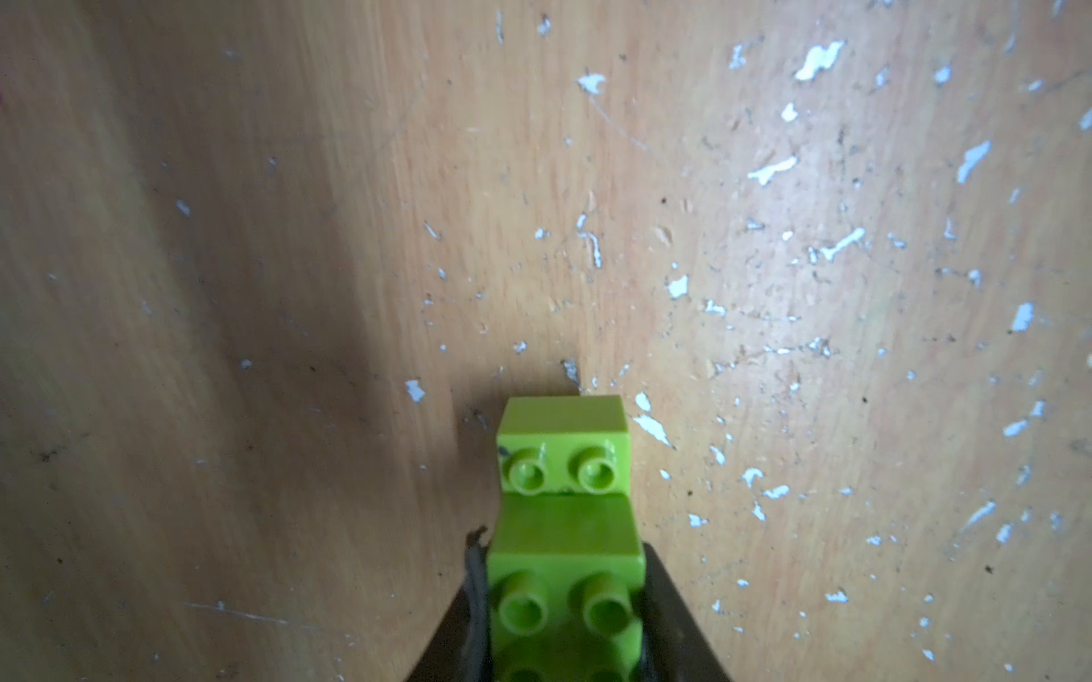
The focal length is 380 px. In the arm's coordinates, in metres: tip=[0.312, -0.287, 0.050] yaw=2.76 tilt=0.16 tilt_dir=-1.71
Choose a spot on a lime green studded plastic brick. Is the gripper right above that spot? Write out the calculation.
Lime green studded plastic brick: at (566, 552)
Spot straight below the gripper: (559, 562)
Offset right in the picture ≈ 0.002 m
Offset up in the picture ≈ 0.022 m
Picture right, in the arm's axes = (cos(yaw), sin(yaw)) = (cos(2.76), sin(2.76)) = (-0.928, 0.372)
Picture up, in the arm's axes = (-sin(yaw), cos(yaw)) = (-0.372, -0.928)
Move = offset right × picture right + offset up × picture up = 0.002 × (-0.928, 0.372) + 0.022 × (-0.372, -0.928) = (-0.010, -0.020) m
New position = tip + move = (0.312, -0.287) + (-0.010, -0.020) = (0.302, -0.307) m
Distance to move = √((-0.010)² + (-0.020)²) = 0.022 m
Lined up (within 0.02 m)? 0.022 ≥ 0.02, so no
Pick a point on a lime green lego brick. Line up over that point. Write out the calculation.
Lime green lego brick: at (563, 439)
Spot straight below the gripper: (559, 562)
Offset right in the picture ≈ 0.001 m
Offset up in the picture ≈ 0.034 m
Picture right, in the arm's axes = (cos(yaw), sin(yaw)) = (cos(2.76), sin(2.76)) = (-0.928, 0.372)
Picture up, in the arm's axes = (-sin(yaw), cos(yaw)) = (-0.372, -0.928)
Move = offset right × picture right + offset up × picture up = 0.001 × (-0.928, 0.372) + 0.034 × (-0.372, -0.928) = (-0.014, -0.031) m
New position = tip + move = (0.312, -0.287) + (-0.014, -0.031) = (0.298, -0.318) m
Distance to move = √((-0.014)² + (-0.031)²) = 0.034 m
Lined up already (within 0.02 m)? 0.034 ≥ 0.02, so no
